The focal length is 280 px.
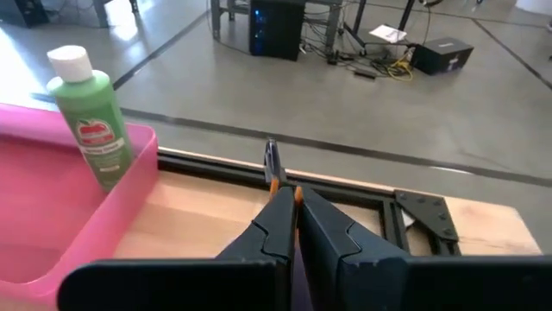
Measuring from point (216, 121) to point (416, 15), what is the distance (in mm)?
3216

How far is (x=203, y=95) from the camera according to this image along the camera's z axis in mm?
2071

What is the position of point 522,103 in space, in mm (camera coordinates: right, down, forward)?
(2100, -420, 2351)

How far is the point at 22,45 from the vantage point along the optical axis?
95.98 inches

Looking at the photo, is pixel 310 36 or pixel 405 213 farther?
pixel 310 36

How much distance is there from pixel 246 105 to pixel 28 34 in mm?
2309

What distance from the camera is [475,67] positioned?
2.820 m

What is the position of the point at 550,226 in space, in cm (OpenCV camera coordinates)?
(140.3, 37.5, 141.3)

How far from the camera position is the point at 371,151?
1745mm

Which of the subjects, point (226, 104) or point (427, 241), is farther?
point (226, 104)

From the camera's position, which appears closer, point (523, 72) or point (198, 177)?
point (198, 177)

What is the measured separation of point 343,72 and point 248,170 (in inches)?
93.31

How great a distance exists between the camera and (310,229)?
3.42 inches

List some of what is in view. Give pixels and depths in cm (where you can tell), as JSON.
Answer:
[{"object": "black frame rail", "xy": [343, 192], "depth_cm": 34.4}, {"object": "green bottle", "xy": [90, 121], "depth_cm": 26.1}, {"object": "orange ferrule", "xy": [276, 183]}, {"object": "thin paintbrush", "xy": [271, 164], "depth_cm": 34.7}]

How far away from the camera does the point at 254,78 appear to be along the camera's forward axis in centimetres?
231.3

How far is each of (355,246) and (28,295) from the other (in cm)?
25.8

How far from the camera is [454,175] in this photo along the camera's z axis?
64.52 inches

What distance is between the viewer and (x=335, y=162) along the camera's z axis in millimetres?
1648
